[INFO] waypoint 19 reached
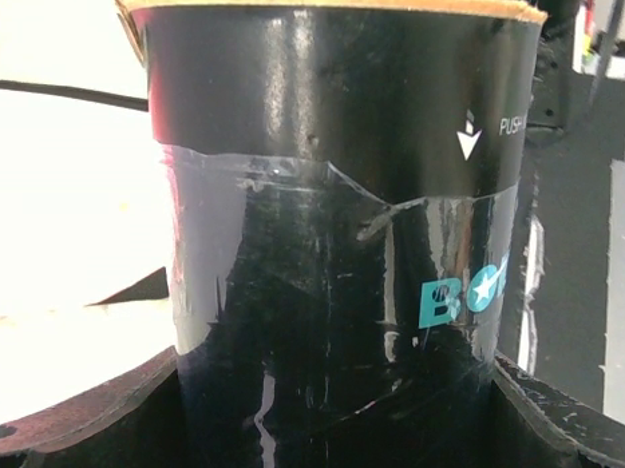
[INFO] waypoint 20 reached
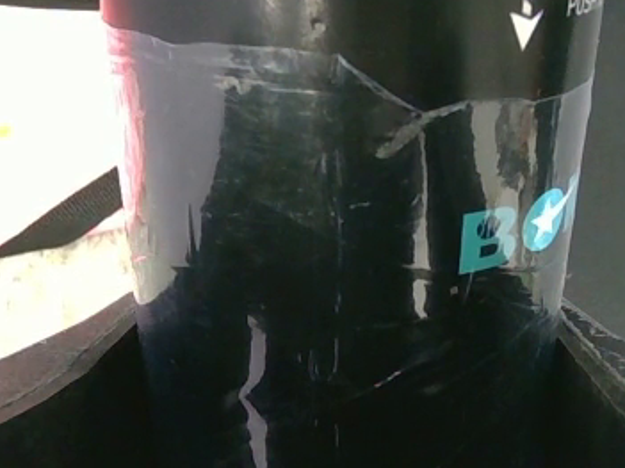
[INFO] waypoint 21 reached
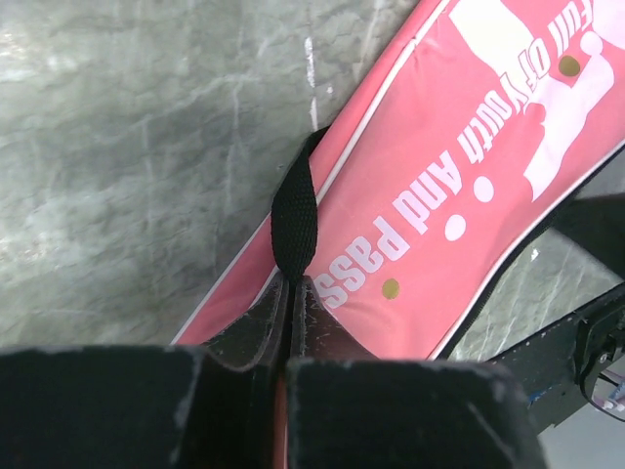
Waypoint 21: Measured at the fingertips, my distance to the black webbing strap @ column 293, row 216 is 27 mm.
